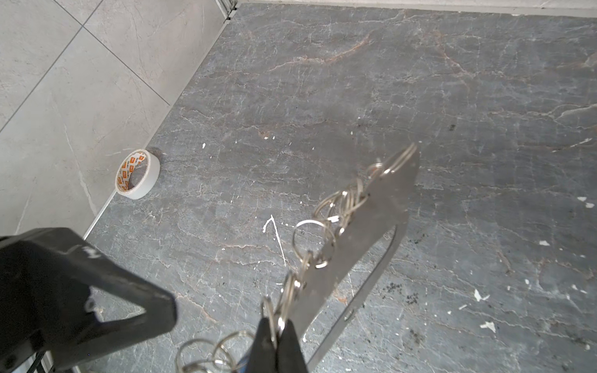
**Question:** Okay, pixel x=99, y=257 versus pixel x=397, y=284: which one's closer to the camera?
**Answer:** pixel x=99, y=257

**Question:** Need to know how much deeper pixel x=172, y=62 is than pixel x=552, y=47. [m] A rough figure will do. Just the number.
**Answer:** 0.27

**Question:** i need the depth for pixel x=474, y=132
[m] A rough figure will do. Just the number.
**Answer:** 0.33

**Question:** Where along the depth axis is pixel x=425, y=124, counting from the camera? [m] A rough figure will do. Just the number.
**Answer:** 0.35

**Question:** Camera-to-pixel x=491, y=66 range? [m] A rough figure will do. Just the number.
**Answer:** 0.35

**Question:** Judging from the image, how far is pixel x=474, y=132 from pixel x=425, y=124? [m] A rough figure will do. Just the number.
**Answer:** 0.05

